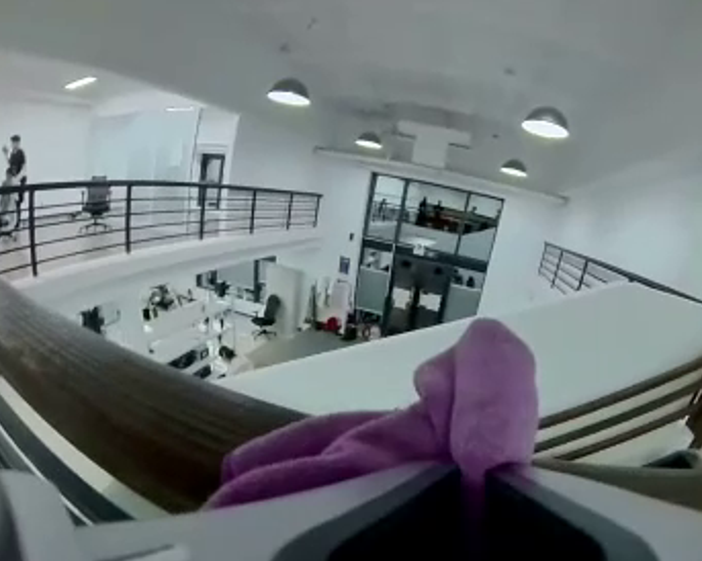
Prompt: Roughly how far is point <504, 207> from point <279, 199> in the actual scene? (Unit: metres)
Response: 5.0 m

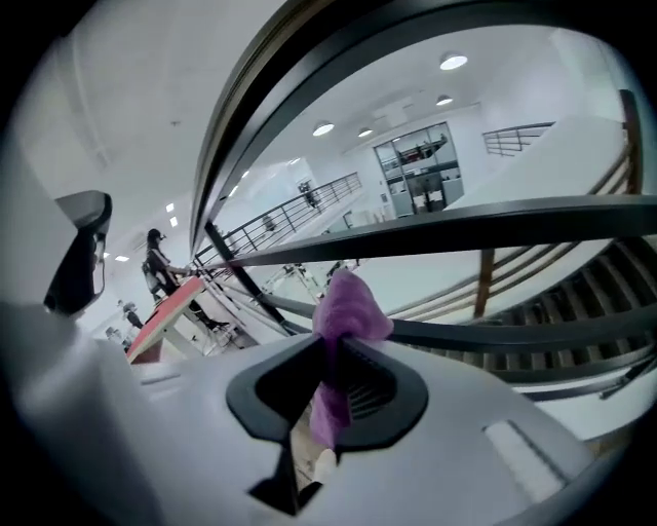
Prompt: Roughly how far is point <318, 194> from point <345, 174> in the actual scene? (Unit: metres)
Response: 2.3 m

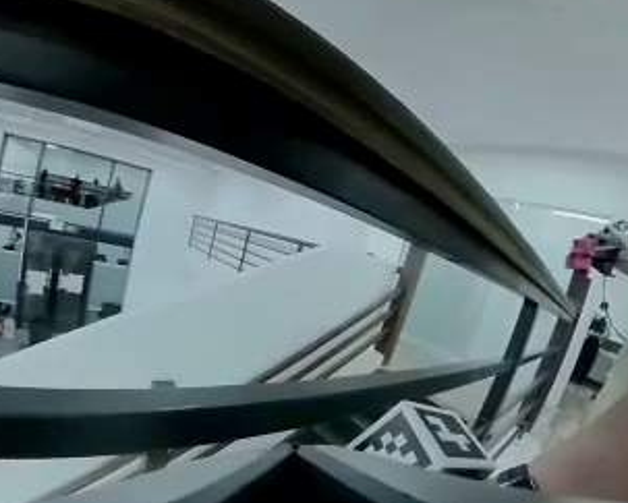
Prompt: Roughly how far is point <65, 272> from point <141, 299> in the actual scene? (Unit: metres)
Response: 1.9 m

